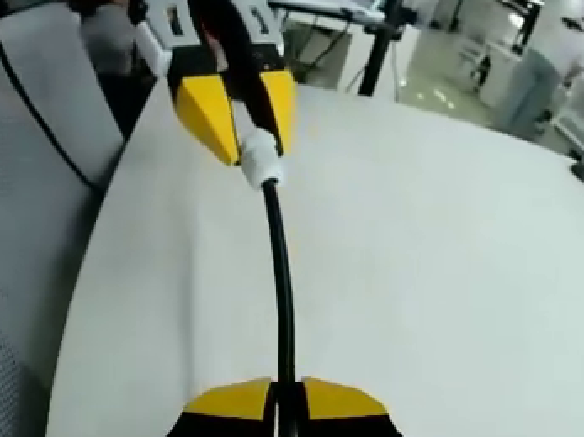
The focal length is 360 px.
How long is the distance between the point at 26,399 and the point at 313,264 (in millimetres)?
232

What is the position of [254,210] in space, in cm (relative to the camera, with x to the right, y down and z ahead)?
(-3.2, -0.7, 31.2)

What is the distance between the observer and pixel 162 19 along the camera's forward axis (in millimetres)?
165

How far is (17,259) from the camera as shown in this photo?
0.183 meters

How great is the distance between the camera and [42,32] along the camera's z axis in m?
0.223

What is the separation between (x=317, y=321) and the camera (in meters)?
0.241

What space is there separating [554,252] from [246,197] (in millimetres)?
410

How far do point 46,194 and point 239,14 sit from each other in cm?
19.1

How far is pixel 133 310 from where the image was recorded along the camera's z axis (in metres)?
0.211

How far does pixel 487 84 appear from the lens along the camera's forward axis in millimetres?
3396

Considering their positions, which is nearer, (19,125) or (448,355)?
(19,125)

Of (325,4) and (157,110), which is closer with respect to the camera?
(157,110)

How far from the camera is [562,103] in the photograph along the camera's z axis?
7.801 feet

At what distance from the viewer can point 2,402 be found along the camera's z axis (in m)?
0.134

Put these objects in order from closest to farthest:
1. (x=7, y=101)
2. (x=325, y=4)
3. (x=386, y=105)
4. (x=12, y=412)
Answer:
(x=12, y=412), (x=7, y=101), (x=325, y=4), (x=386, y=105)

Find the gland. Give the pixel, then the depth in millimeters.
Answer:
[258, 165], 165 millimeters

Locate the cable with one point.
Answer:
[278, 278]

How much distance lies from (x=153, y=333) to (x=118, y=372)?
0.115 ft

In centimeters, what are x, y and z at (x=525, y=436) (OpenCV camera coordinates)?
(18.3, 16.9, 19.3)
